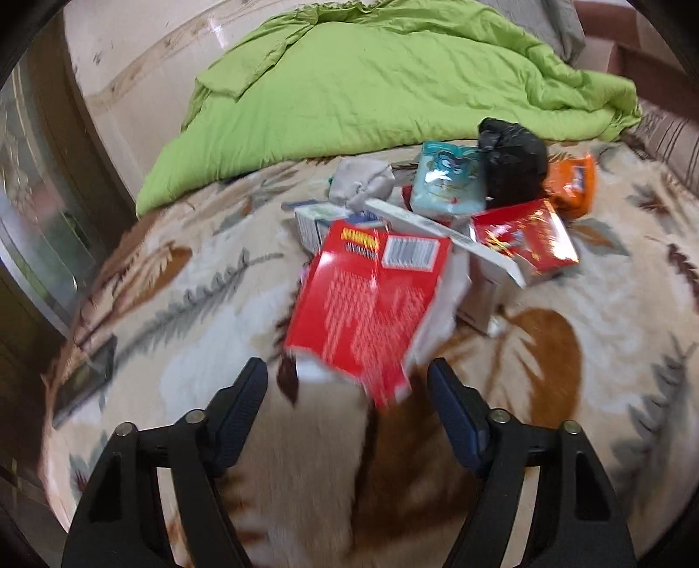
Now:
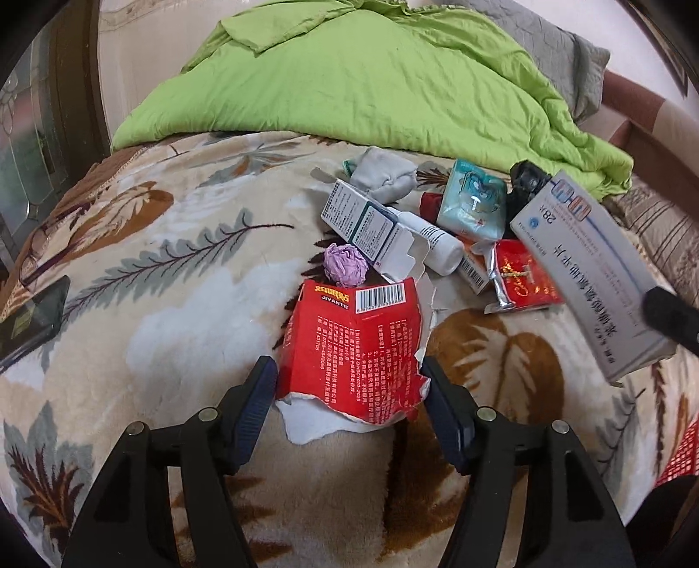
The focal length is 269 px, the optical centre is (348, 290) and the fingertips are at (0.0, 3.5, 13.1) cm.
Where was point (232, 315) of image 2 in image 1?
[232, 343]
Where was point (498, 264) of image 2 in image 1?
[479, 240]
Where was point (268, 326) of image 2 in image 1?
[259, 347]
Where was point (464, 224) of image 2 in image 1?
[437, 208]
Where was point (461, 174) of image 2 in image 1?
[429, 157]
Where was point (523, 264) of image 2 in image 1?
[513, 232]
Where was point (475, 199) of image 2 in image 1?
[445, 178]
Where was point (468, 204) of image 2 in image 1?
[437, 186]
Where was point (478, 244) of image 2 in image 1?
[456, 223]
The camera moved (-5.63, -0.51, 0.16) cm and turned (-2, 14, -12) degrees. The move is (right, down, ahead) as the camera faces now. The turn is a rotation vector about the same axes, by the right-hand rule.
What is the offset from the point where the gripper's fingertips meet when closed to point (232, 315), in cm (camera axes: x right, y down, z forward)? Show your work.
Match in image 1: (232, 343)
Lens distortion: small
With the camera's turn undone = (232, 343) rotated by (2, -14, 12) degrees = (135, 304)
Disparity in x = 135 - 232 = -97 px
Pixels from centre = 135 - 348 = -213 px
Depth = (focal length * move right - pixels from centre * move ahead) / disparity = (269 * (-5.63) - (-213) * 0.16) / (-97) = (-1514.47 - (-34.08)) / (-97) = -1480.39 / (-97) = 15.3 cm
Right of the camera: about -7.1 cm
Down from the camera: about 1.5 cm
From the fingertips = (right, down, depth) - fingertips = (-7.1, 1.5, 15.3) - (0.0, 3.5, 13.1) = (-7.1, -2.0, 2.2) cm
Would closing now pinch that exact spot? no
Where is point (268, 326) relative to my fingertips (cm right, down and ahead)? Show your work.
Match in image 1: (259, 347)
Lens distortion: small
With the camera's turn undone = (259, 347) rotated by (2, -14, 12) degrees = (168, 314)
Disparity in x = 168 - 268 = -100 px
Pixels from centre = 168 - 348 = -180 px
Depth = (focal length * move right - pixels from centre * move ahead) / disparity = (269 * (-5.63) - (-180) * 0.16) / (-100) = (-1514.47 - (-28.8)) / (-100) = -1485.67 / (-100) = 14.9 cm
Right of the camera: about -4.6 cm
Down from the camera: about 2.0 cm
From the fingertips = (right, down, depth) - fingertips = (-4.6, 2.0, 14.9) - (0.0, 3.5, 13.1) = (-4.6, -1.5, 1.8) cm
Would closing now pinch that exact spot? no
